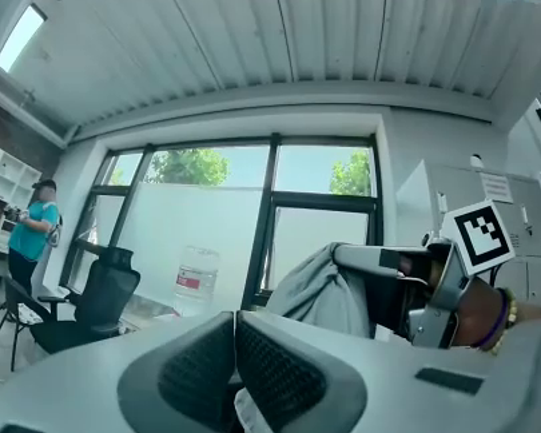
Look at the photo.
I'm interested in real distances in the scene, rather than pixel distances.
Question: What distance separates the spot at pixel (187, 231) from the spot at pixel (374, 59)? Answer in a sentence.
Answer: A straight line from the spot at pixel (187, 231) to the spot at pixel (374, 59) would be 2.50 meters long.

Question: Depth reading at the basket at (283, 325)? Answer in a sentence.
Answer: No basket in view, so I can't say.

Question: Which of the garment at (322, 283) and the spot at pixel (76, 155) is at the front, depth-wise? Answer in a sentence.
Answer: Between the garment at (322, 283) and the spot at pixel (76, 155), the one that comes first in depth is the garment at (322, 283).

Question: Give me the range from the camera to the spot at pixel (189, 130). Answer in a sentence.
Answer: From the viewpoint of this photo, the spot at pixel (189, 130) is 2.20 meters away.

